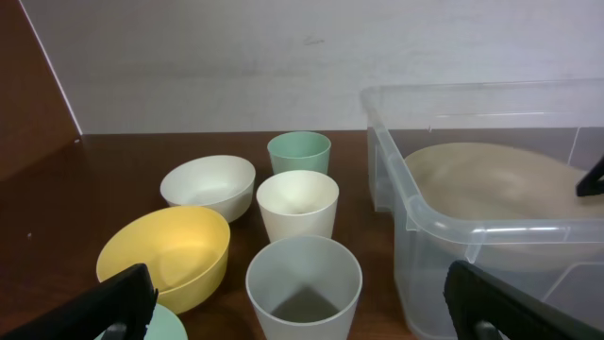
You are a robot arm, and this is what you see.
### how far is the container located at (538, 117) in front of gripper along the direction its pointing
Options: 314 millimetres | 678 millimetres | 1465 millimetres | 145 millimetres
314 millimetres

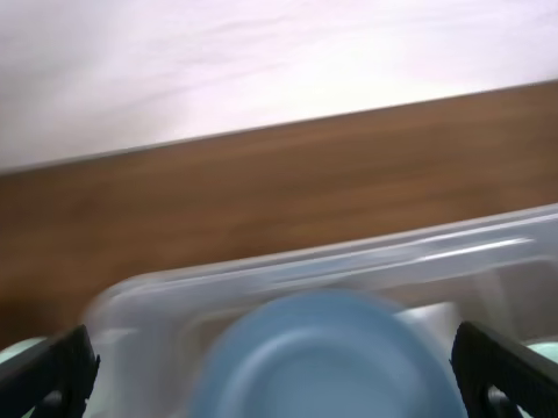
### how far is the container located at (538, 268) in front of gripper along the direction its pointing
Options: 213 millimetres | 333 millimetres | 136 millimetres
213 millimetres

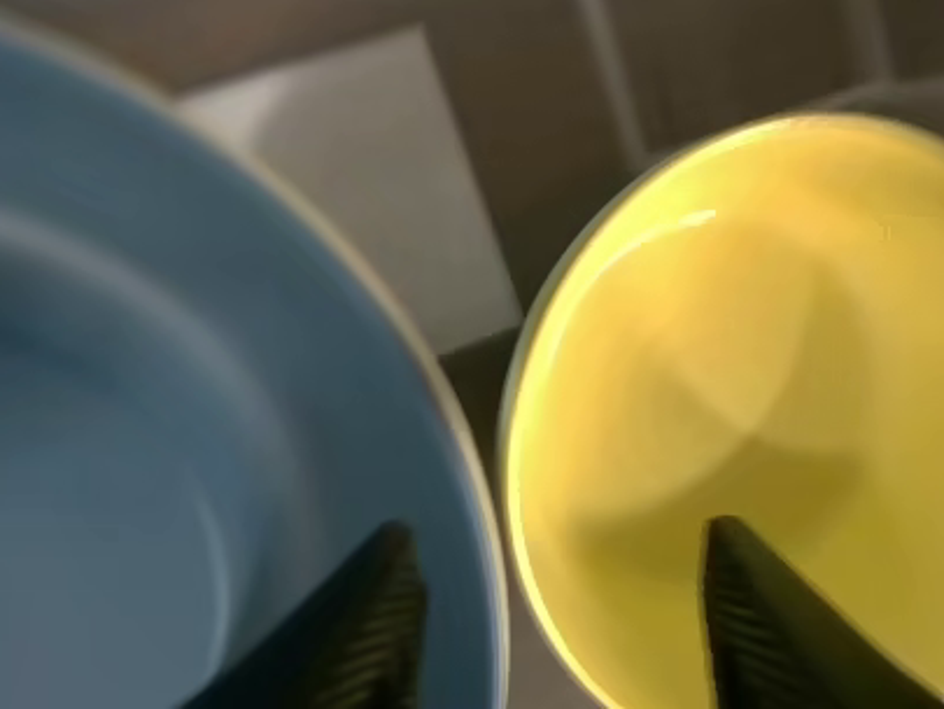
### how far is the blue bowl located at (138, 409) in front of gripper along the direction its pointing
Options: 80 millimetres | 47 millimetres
47 millimetres

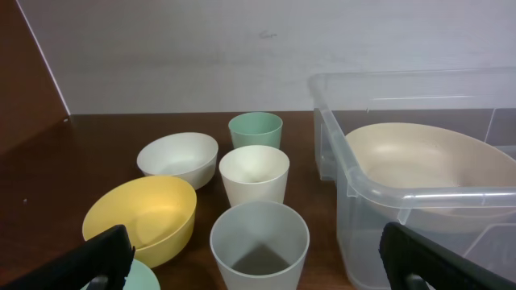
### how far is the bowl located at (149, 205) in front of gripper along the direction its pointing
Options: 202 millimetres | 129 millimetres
202 millimetres

